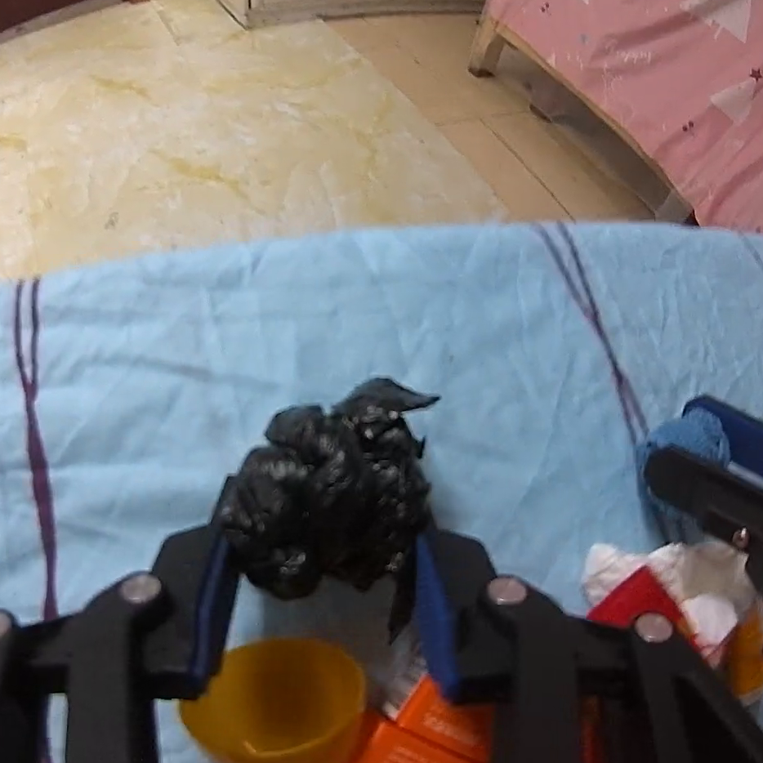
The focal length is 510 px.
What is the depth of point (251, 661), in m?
0.110
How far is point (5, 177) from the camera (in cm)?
118.5
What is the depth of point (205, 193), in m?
1.189
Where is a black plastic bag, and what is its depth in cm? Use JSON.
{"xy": [330, 497], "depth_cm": 9.3}
